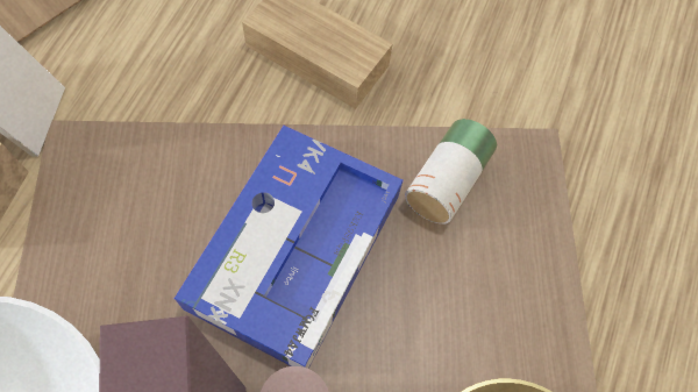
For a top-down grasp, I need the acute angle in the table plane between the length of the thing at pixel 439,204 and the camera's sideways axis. 57 degrees.
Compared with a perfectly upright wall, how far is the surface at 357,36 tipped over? 90 degrees.
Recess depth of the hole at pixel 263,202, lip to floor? 1.5 centimeters.
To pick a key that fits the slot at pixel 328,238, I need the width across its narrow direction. 3.3 centimeters.
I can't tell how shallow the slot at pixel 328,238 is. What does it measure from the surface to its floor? 0.8 centimeters.
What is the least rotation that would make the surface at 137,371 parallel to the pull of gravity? 90 degrees.
